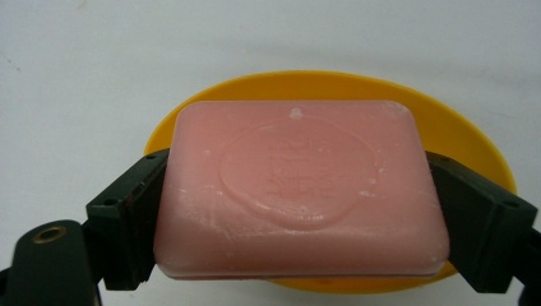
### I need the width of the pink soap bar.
around 0.048 metres

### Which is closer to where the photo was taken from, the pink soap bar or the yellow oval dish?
the pink soap bar

